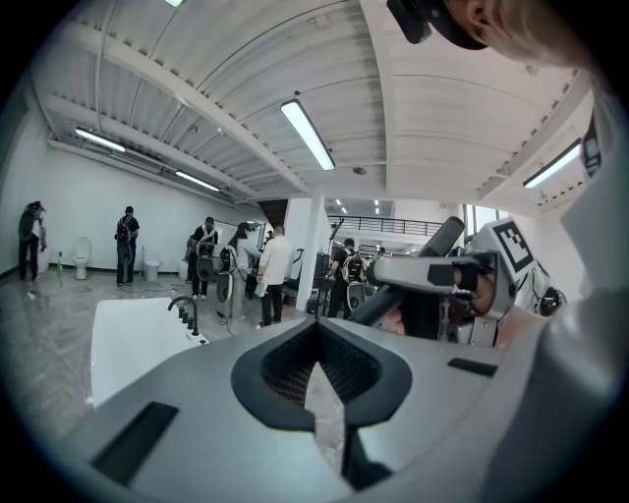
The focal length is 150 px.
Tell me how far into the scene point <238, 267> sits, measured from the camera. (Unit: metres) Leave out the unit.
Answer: 2.058
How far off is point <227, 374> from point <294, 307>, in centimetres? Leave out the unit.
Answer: 348.2
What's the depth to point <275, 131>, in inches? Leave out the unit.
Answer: 70.6
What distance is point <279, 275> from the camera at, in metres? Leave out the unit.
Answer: 2.104
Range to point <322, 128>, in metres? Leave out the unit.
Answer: 1.654
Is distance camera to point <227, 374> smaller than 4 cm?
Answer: Nope.
